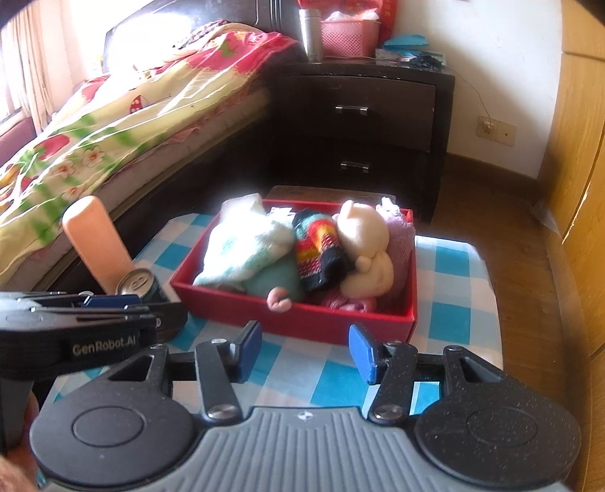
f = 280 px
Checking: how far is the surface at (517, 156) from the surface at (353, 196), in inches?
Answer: Around 33.5 in
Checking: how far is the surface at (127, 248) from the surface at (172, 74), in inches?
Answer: Around 21.4 in
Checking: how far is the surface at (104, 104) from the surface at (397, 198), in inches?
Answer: Around 36.0 in
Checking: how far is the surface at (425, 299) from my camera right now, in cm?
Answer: Around 33.6 cm
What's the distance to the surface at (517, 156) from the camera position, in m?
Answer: Around 0.825 m
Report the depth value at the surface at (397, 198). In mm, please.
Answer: Around 823 mm
